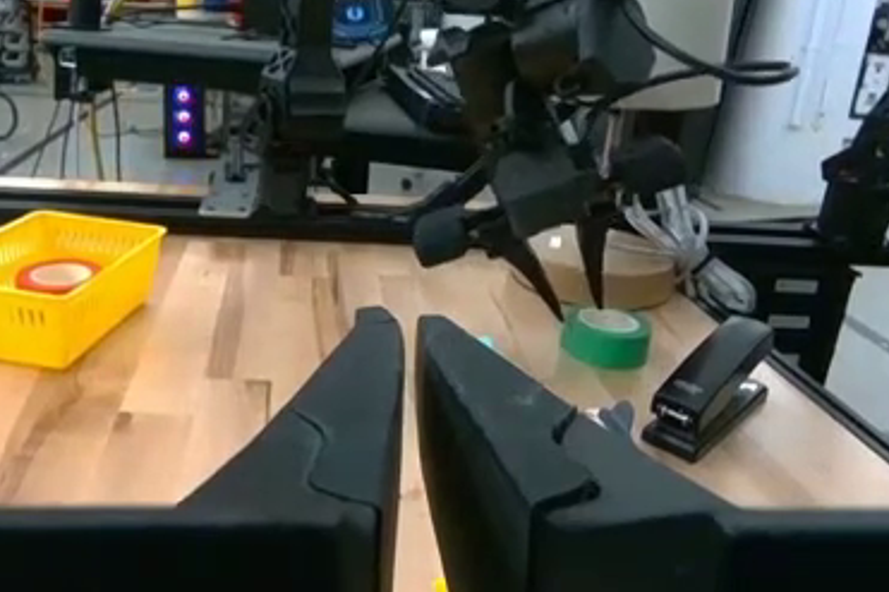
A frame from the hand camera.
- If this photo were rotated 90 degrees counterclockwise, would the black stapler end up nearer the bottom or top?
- top
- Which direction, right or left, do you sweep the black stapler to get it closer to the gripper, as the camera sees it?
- left
